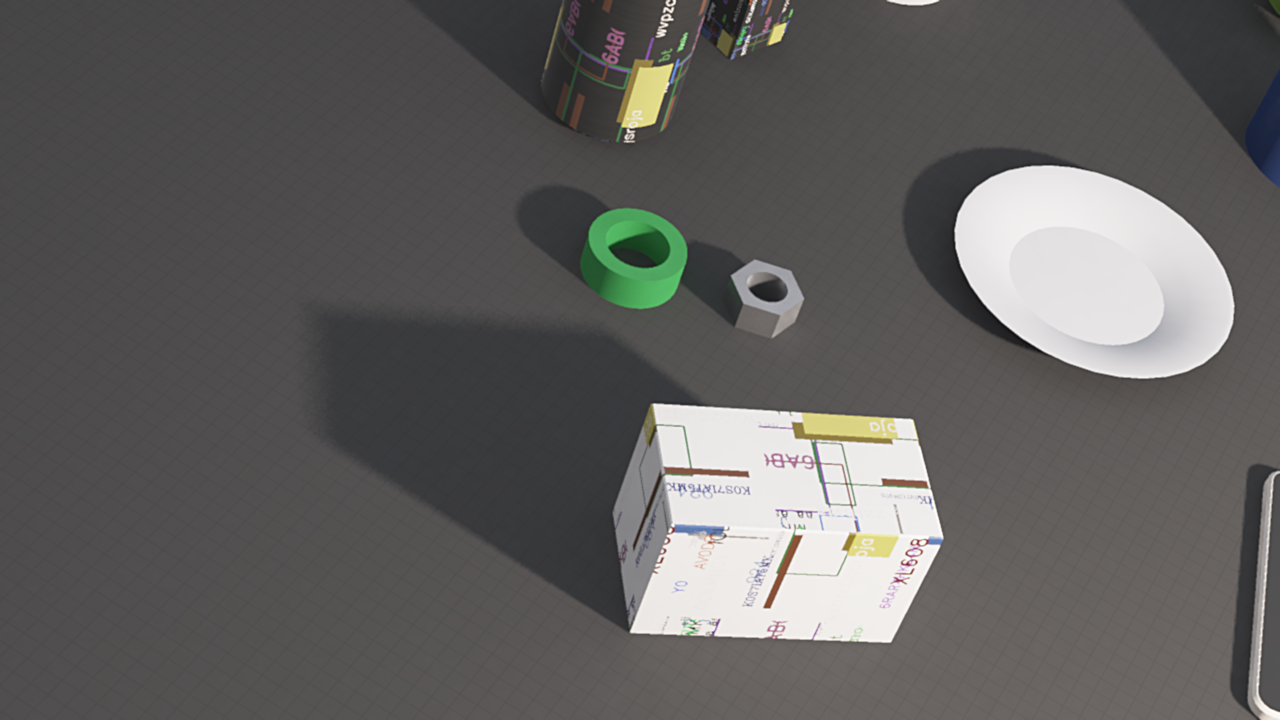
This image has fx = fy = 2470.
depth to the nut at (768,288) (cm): 120.6
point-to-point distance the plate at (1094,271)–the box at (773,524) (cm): 33.8
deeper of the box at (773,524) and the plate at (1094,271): plate
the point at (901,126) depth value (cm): 132.5
